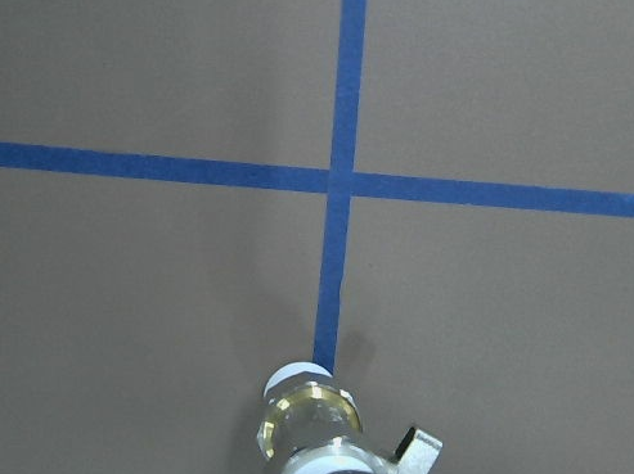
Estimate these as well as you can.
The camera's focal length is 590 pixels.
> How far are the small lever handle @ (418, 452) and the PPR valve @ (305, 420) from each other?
About 4.2 cm, straight-line.
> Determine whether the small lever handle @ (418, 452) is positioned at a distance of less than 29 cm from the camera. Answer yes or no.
yes
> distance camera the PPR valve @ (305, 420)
It's 21.6 cm away.
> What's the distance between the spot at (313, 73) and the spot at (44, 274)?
Somewhere around 14.0 cm.
